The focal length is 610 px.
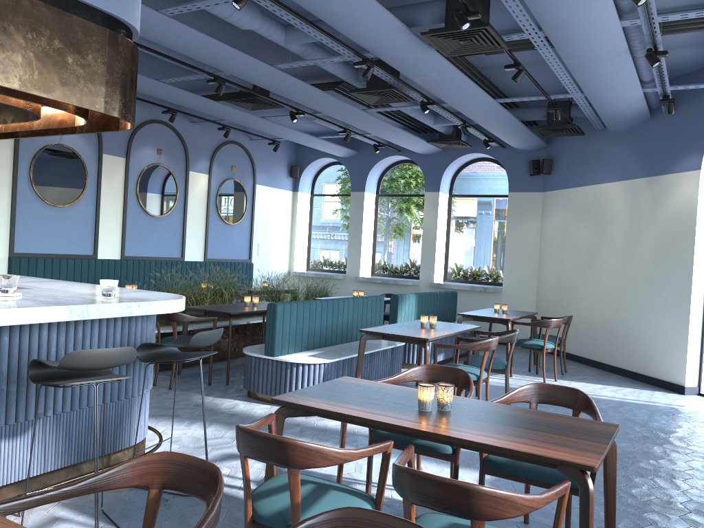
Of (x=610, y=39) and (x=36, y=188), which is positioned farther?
(x=36, y=188)

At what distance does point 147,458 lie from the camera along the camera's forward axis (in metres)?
1.94

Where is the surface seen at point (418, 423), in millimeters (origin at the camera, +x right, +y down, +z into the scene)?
(281, 675, 2585)

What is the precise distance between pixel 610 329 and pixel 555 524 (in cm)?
711

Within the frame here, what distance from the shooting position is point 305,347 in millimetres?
6071

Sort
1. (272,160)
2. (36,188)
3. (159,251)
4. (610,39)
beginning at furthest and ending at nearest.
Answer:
(272,160) → (159,251) → (36,188) → (610,39)

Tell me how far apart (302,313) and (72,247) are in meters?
4.32

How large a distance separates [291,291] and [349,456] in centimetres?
764

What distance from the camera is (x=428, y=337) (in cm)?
538

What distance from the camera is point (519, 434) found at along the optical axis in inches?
98.7

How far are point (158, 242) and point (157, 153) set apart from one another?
142 cm

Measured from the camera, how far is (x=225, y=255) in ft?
37.0

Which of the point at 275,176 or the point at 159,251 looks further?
the point at 275,176

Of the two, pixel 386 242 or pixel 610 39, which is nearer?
pixel 610 39

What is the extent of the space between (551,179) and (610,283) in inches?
92.0

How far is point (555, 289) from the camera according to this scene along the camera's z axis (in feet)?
32.6

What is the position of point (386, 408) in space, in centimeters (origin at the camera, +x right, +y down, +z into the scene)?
(16, 66, 281)

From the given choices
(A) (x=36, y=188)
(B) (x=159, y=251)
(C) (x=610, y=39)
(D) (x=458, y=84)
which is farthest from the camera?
(B) (x=159, y=251)

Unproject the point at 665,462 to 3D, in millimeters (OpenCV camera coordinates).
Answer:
(2395, 1517, 4663)

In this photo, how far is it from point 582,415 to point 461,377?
2884mm

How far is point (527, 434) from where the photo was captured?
2504 millimetres

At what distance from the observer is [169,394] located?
5824 millimetres

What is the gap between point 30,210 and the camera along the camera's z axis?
313 inches
